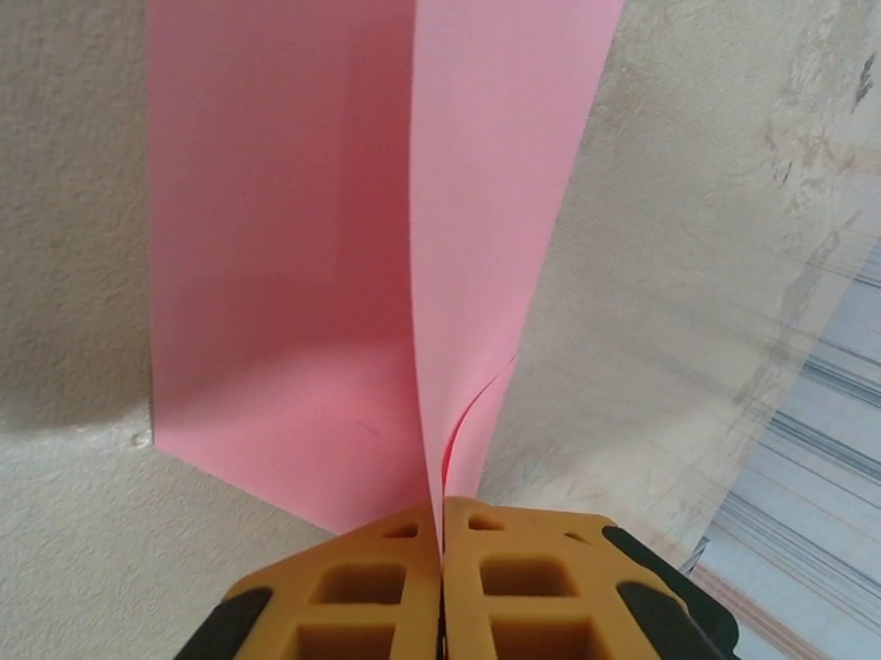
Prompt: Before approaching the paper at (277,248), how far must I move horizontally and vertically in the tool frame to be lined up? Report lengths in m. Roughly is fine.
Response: It's 0.03 m left and 0.04 m up in the gripper's frame.

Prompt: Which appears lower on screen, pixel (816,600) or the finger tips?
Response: In the picture, pixel (816,600) appears lower than the finger tips.

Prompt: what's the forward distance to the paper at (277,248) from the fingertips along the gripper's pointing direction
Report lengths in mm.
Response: Close to 18 mm.

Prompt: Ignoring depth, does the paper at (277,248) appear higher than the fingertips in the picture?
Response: Yes.

